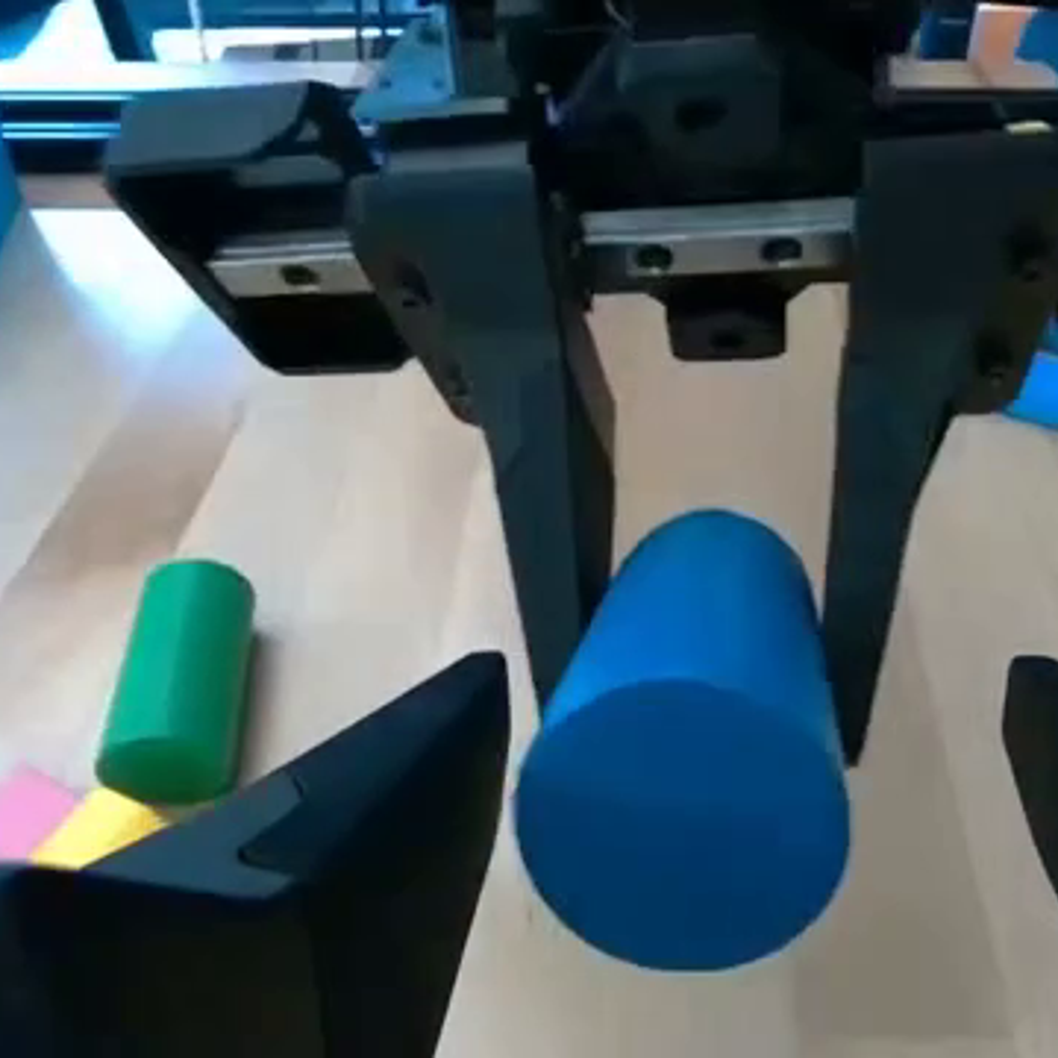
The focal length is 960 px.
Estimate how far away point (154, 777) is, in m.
0.228
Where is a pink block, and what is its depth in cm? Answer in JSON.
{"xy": [27, 806], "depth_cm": 22.6}
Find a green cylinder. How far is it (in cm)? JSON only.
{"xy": [171, 736], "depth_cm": 22.6}
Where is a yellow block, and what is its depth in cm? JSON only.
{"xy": [113, 809], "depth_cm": 21.1}
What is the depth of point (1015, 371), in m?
0.154
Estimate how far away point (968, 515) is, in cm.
32.0
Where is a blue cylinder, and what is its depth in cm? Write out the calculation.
Position in the image: (680, 797)
Edge pixels: (536, 740), (839, 740)
Size in pixels = 839 - 536 = 303 px
True size ≈ 2.6 cm
Depth = focal length * true size / size in pixels = 960 * 2.6 / 303 = 8.2 cm
